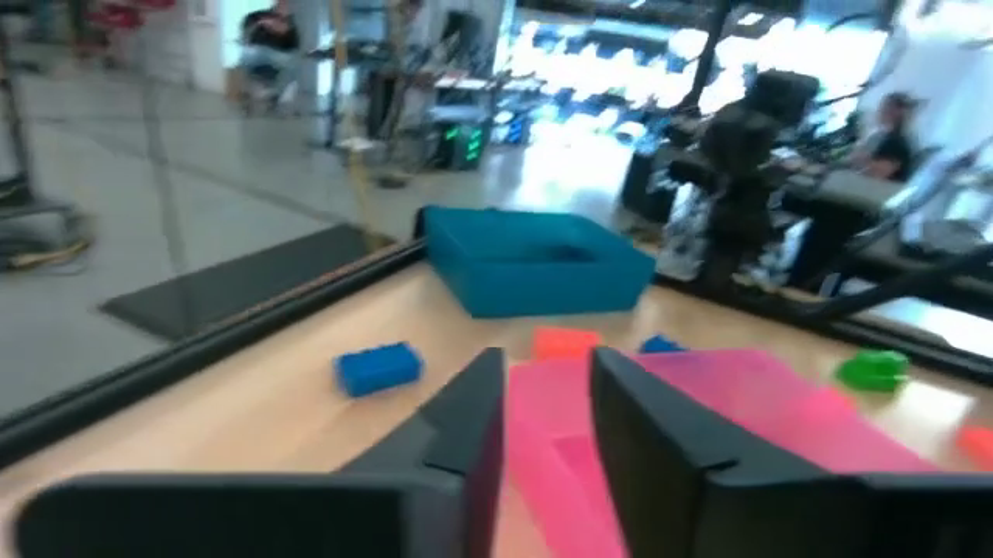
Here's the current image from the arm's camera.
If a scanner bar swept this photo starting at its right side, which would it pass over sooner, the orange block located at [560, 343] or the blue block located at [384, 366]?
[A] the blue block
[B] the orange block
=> B
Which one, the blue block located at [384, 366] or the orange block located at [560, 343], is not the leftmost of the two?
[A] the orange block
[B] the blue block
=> A
